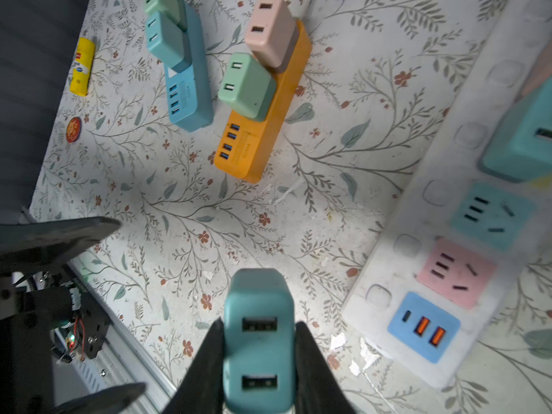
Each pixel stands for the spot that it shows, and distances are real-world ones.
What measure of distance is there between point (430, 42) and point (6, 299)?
35.6cm

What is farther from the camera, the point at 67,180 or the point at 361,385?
the point at 67,180

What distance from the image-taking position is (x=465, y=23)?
20.1 cm

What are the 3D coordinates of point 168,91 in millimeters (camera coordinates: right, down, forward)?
(-143, -143, 294)

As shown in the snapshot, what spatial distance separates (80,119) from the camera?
0.432 m

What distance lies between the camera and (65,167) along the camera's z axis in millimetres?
442

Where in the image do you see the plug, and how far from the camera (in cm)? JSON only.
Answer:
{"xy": [258, 344], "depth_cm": 8.1}

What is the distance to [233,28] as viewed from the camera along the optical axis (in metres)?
0.297

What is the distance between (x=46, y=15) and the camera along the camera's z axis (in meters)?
0.431

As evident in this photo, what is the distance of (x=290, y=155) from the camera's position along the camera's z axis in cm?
25.4

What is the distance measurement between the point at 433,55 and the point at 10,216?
0.818 meters

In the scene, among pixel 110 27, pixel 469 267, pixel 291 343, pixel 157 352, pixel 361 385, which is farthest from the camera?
pixel 110 27

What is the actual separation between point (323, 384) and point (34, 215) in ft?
2.280

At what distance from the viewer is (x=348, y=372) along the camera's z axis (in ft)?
0.715

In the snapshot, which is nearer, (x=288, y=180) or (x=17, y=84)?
(x=288, y=180)

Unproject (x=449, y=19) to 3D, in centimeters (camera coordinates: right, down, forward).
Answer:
(14.7, -15.0, 20.5)

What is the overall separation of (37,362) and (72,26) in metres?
0.650

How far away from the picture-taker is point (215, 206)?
0.289 metres
